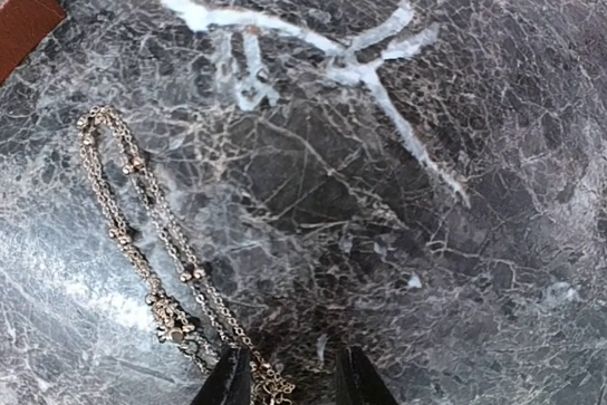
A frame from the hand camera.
I need the approach-axis distance from the fingertips to the red-brown jewelry box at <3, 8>. Measure in centimeters. No need to be exact. Say it as you would aloud. two centimetres
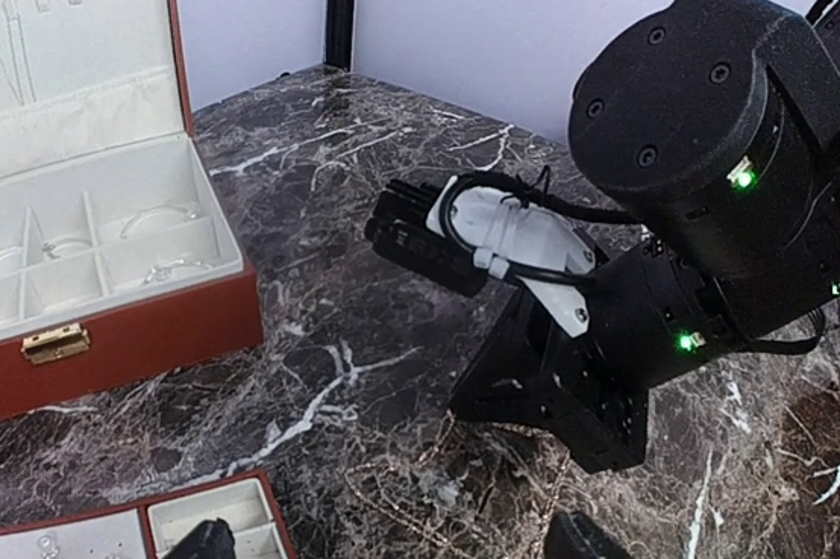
I need the approach-axis distance from the fingertips to the red-brown jewelry box at <79, 264>. Measure in centimeters. No need to be exact. Say it as you would aloud. twenty-one centimetres
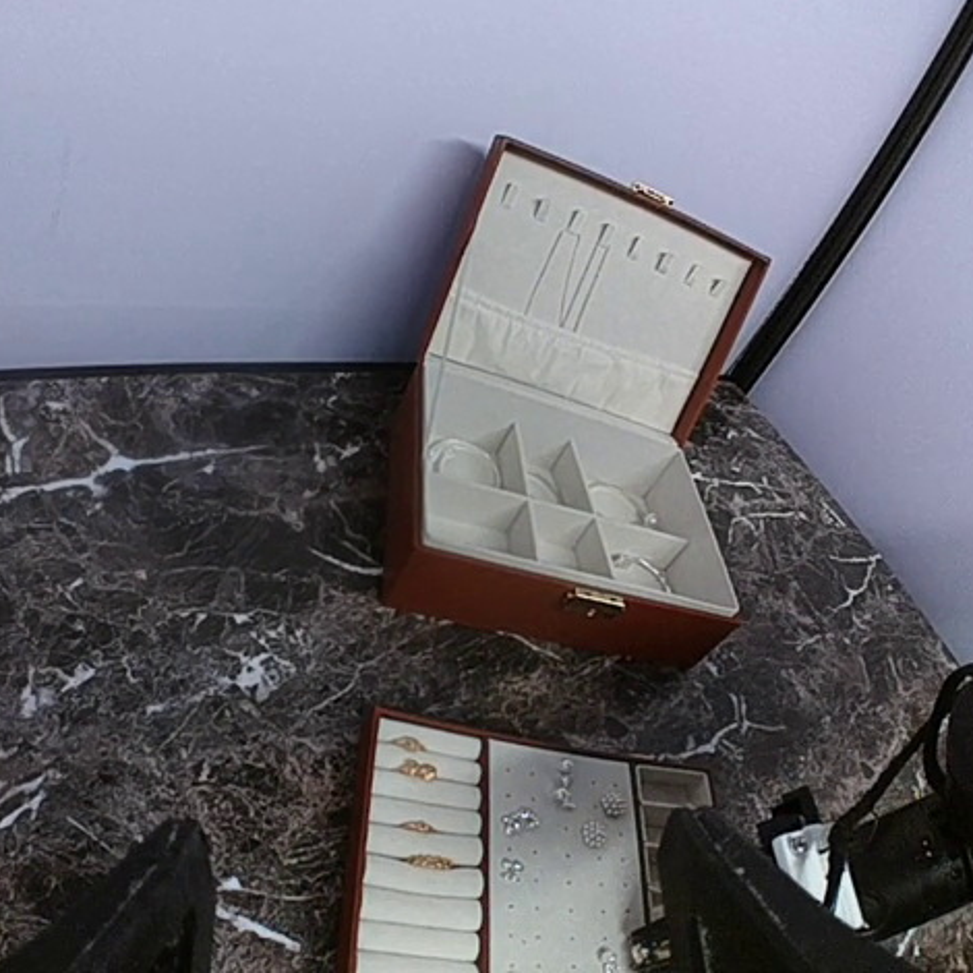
I need the approach-axis distance from the fingertips to the cream-lined tray at <504, 849>. Measure in centimeters. No need to be exact. Say it as you would aloud. fourteen centimetres
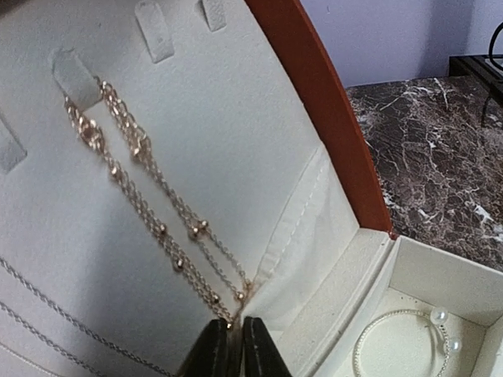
I need the approach-axis distance from the fingertips to the jewelry box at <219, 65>. Measure in centimeters. No need to be exact. Say it as you would aloud. three centimetres
